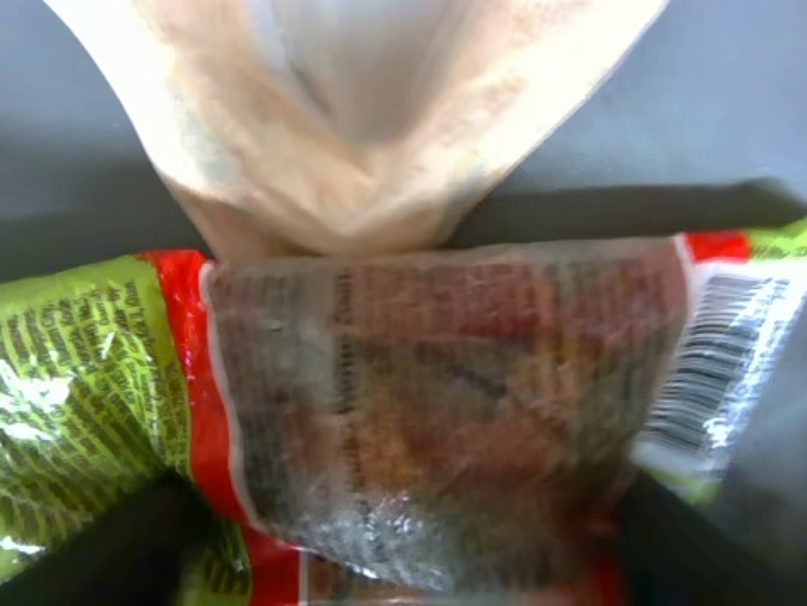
Query: Do we move right or left to line up with the barcode?
Result: right
Query: How far off is the barcode from whoever took this picture? Give it in inches. Just the number.
Result: 3.0
Query: To line the tool tip up with the barcode, do you move up or down in the image?
Result: up
